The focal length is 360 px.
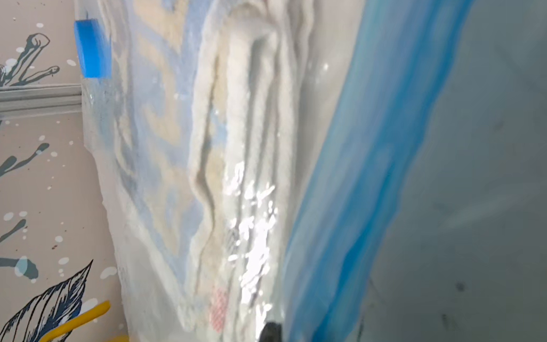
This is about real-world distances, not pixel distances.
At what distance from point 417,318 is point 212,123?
0.071 meters

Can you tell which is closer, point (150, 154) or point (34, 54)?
point (150, 154)

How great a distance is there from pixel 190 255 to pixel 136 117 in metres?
0.071

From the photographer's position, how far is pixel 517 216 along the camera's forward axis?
60 millimetres

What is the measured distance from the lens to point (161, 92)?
132 mm

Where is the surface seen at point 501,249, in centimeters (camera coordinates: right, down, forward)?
(4.2, 1.3, 6.4)

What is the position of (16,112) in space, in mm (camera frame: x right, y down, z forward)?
(-500, -110, 729)

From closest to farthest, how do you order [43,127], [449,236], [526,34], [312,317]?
[526,34], [449,236], [312,317], [43,127]

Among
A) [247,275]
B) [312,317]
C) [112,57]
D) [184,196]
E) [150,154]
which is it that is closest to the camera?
[312,317]

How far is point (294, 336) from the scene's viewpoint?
0.092 m

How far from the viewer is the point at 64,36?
2.127ft

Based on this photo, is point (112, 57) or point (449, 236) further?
point (112, 57)

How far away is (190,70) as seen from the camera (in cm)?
10.4

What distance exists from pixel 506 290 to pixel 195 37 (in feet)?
0.291

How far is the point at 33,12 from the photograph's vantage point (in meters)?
0.586

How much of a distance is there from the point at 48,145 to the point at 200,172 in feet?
2.477

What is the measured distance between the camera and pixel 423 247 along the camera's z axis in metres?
0.080

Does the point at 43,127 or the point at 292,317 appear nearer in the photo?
the point at 292,317

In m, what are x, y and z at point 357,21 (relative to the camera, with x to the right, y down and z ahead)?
(0.017, -0.029, 0.071)

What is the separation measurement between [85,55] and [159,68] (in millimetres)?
137

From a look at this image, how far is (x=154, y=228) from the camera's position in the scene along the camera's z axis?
17.8cm

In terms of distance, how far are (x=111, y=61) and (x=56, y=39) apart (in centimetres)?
55.6

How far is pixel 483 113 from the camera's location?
0.198 ft
